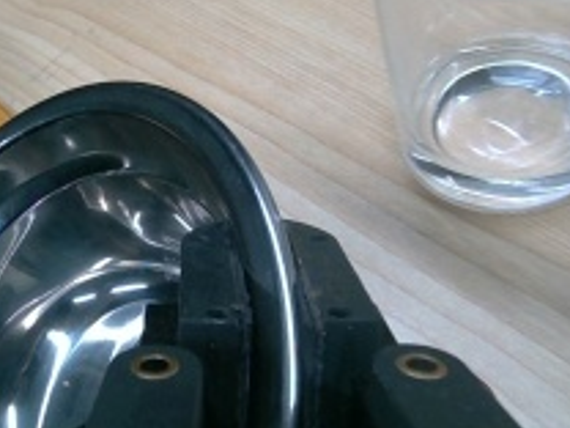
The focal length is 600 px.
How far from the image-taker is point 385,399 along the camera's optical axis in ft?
0.227

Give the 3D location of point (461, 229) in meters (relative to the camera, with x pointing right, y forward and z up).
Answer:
(0.053, 0.189, -0.005)

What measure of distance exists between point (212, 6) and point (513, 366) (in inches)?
7.92

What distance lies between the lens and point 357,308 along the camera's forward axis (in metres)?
0.083

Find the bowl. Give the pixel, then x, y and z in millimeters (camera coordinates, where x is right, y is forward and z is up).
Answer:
(36, 275), at (-73, 166, -18)

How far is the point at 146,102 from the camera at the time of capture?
13.3cm

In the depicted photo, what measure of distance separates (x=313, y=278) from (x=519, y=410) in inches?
3.73

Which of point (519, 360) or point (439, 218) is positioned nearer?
point (519, 360)

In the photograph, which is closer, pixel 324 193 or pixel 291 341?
pixel 291 341

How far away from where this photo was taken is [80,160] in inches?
6.34

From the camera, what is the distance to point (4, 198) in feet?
0.537

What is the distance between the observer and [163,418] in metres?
0.060

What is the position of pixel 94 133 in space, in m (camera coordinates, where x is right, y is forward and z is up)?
(-0.051, 0.155, 0.022)

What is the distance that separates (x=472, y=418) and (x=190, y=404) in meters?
0.030

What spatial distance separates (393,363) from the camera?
74 millimetres

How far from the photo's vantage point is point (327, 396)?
80 millimetres

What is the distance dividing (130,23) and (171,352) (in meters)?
0.250

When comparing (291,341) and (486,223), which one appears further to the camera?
(486,223)
